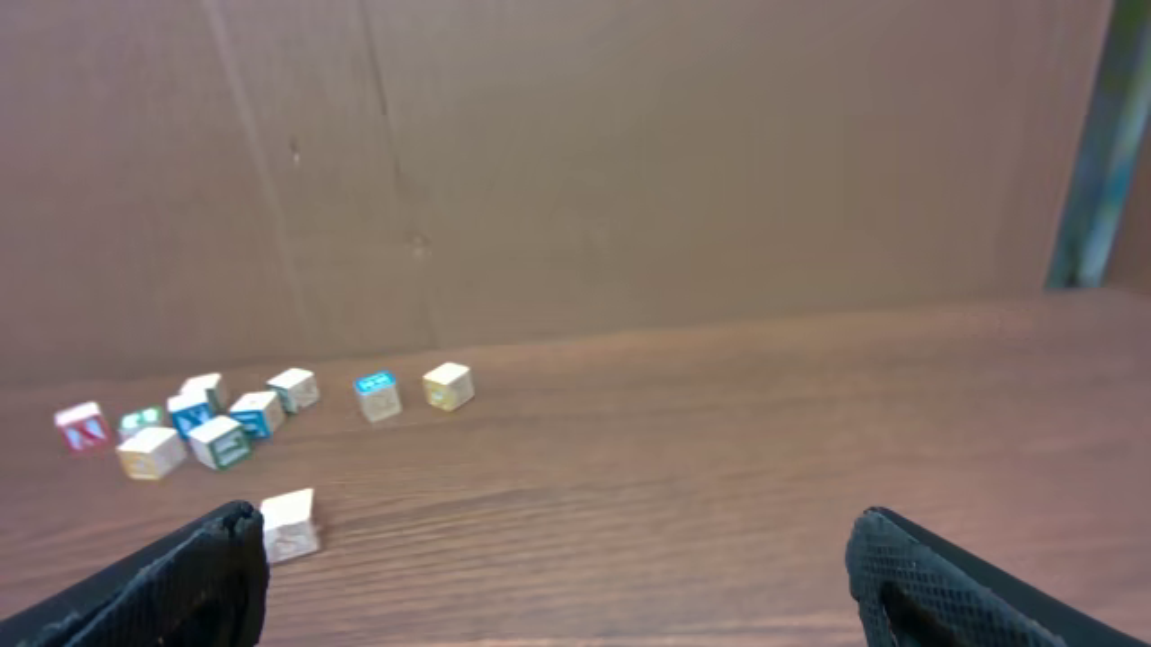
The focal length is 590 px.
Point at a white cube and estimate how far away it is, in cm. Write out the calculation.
Pixel: (378, 392)
Edges: (372, 374), (385, 417)
Size in the image = √((385 − 372)² + (417 − 374)²) = 45 px
Actual size ≈ 4.0 cm
Distance = focal length × actual size ÷ size in the image = 590 × 4.0 ÷ 45 = 52.4 cm
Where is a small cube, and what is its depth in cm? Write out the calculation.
Pixel: (290, 522)
Edges: (286, 495), (293, 557)
Size in the image = √((293 − 286)² + (557 − 495)²) = 62 px
Actual size ≈ 3.9 cm
Distance = focal length × actual size ÷ size in the image = 590 × 3.9 ÷ 62 = 37.1 cm
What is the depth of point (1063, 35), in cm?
52.9
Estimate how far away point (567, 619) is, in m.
0.306
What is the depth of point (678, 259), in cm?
61.5
